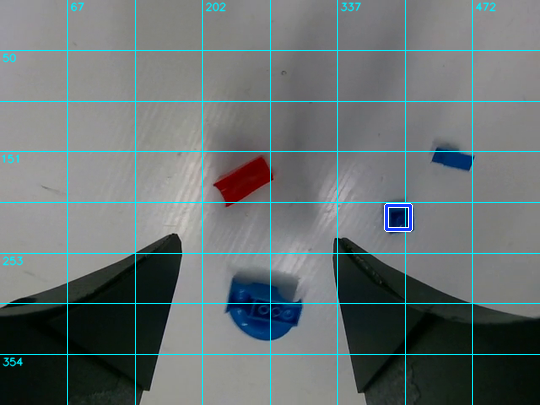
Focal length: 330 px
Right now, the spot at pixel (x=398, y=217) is 10.2 centimeters from the gripper tips.
